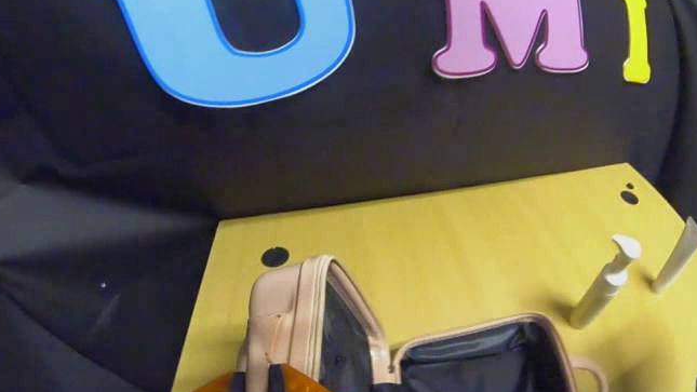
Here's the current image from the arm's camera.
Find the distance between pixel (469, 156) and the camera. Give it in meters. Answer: Pixel (469, 156) sits about 0.654 m away.
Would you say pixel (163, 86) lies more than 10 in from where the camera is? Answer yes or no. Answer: Yes.
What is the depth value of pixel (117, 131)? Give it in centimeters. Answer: The camera is 46.5 cm from pixel (117, 131).
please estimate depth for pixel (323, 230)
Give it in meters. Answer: Roughly 0.655 m from the viewpoint.
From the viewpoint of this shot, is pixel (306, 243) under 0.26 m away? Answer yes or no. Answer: No.
